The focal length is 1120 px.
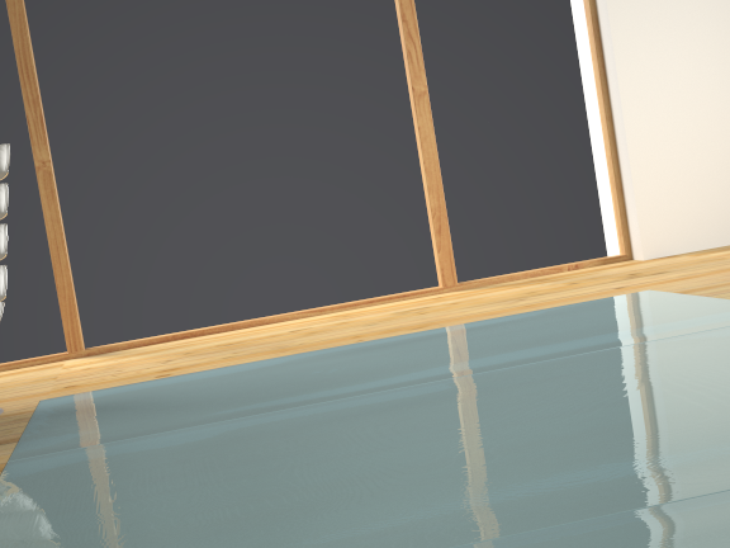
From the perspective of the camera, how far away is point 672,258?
5664mm

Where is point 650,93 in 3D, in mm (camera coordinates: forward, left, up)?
(5734, -1425, 904)

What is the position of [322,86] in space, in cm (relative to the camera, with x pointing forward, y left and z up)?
(554, 21, 92)

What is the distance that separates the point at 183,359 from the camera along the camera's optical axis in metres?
4.65

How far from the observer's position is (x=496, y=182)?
574 centimetres

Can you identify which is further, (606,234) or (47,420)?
(606,234)

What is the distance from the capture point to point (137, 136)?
537 cm

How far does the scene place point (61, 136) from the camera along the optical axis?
5.30 metres

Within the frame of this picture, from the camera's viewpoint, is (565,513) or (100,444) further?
(100,444)

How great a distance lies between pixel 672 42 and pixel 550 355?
114 inches

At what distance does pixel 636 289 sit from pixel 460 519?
9.50ft

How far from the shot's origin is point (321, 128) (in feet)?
18.2

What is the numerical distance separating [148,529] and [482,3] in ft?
13.6

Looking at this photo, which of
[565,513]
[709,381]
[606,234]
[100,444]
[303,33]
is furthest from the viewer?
[606,234]

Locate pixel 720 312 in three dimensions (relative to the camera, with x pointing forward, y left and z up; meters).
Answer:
(3.72, -1.15, -0.12)

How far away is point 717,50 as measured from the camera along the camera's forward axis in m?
5.80

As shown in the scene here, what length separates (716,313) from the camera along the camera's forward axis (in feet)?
12.2

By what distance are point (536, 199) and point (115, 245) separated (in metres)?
2.13

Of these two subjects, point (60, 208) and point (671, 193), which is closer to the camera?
point (60, 208)

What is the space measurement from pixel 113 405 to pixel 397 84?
255 cm

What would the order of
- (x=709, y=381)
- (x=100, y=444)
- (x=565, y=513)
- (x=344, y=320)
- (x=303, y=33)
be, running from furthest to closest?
(x=303, y=33) → (x=344, y=320) → (x=100, y=444) → (x=709, y=381) → (x=565, y=513)

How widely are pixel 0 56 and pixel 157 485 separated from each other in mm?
3365

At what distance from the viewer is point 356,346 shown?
4.23 meters
